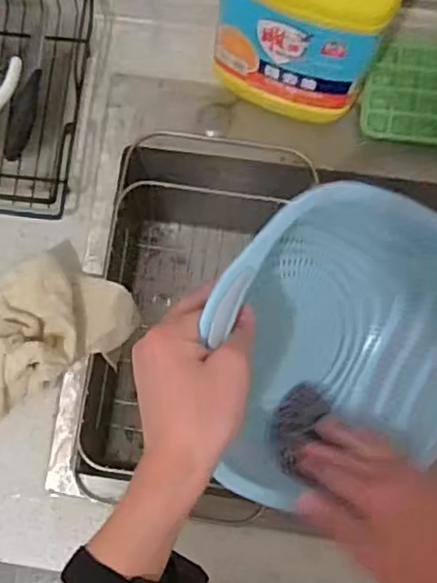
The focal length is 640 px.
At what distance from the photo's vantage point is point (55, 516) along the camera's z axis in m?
0.593

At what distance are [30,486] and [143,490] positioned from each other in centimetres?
28.8

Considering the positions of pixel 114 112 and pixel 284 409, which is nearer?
pixel 284 409

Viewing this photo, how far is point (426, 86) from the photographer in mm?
718

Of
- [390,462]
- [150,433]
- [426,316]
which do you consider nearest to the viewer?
[150,433]

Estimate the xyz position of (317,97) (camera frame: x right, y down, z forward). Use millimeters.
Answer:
(88, -174, 652)

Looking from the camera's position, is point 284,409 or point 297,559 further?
point 297,559

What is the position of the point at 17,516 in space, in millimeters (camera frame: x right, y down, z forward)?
(-202, 226, 598)

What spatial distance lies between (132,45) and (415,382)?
1.522 feet

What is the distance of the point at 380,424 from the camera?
1.811 feet

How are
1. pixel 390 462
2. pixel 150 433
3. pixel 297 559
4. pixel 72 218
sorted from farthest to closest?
pixel 72 218 → pixel 297 559 → pixel 390 462 → pixel 150 433

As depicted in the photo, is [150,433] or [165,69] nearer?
[150,433]

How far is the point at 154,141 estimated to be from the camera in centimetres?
70.7

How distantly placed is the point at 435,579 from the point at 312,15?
449 mm

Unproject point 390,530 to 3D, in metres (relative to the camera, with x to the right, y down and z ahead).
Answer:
(0.123, 0.171, 0.448)

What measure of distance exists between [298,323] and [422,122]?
0.943 ft

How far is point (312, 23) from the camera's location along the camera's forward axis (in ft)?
1.917

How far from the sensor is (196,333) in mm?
412

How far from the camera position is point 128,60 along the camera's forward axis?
0.729 metres

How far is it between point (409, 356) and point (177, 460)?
0.872ft

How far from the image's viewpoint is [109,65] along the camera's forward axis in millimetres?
727

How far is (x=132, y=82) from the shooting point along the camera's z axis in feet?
2.370

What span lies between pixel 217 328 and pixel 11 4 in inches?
18.28
